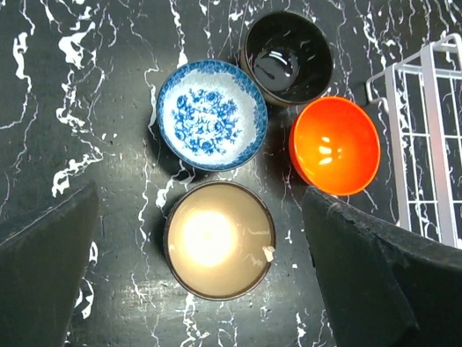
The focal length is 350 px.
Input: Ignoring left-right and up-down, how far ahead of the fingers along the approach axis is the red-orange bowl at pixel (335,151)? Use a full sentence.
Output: The axial distance from the jaws to the red-orange bowl at pixel (335,151) is 18.5 centimetres.
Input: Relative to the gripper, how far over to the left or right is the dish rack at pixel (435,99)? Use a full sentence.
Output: The arm's lateral step to align the jaws with the dish rack at pixel (435,99) is 24.9 centimetres right.
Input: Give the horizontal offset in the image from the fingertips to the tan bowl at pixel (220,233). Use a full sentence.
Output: The left-right offset of the tan bowl at pixel (220,233) with respect to the end effector is 2.0 centimetres right.
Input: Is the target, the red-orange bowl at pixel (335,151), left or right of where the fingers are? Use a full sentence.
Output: The red-orange bowl at pixel (335,151) is positioned to the gripper's right.
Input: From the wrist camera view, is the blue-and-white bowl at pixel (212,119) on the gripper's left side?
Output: No
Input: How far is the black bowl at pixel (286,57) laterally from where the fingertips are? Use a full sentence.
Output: Measured sideways from the fingers, the position of the black bowl at pixel (286,57) is 10.3 centimetres right.
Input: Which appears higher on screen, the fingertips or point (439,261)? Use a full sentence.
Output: In the camera image, the fingertips appear higher than point (439,261).
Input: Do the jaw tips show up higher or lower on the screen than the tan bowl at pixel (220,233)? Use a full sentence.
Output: In the image, the jaw tips appear higher than the tan bowl at pixel (220,233).
